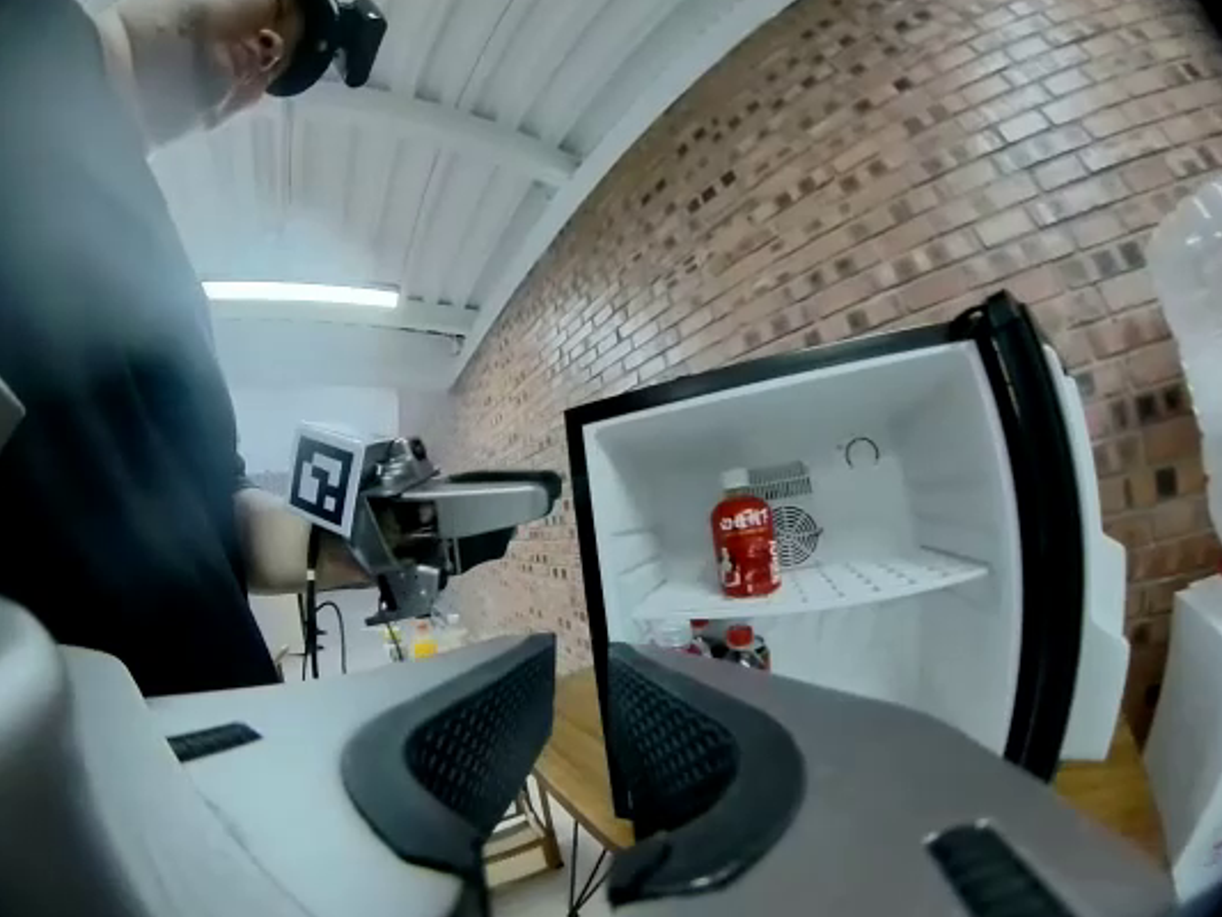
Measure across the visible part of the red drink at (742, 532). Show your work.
Physical size ≈ 6.9 cm
Endpoints: (711, 535), (773, 530)
Size in the image = √((773 − 711)² + (535 − 530)²) = 62 px
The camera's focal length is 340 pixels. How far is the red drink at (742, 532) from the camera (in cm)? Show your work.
Depth = focal length × physical size / size in the image = 340 × 6.9 / 62 = 37.8 cm
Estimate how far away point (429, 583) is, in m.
0.23
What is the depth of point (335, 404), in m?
4.11
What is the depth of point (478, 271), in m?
2.25
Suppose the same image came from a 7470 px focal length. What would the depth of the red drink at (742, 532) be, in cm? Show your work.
Depth = focal length × physical size / size in the image = 7470 × 6.9 / 62 = 831.3 cm
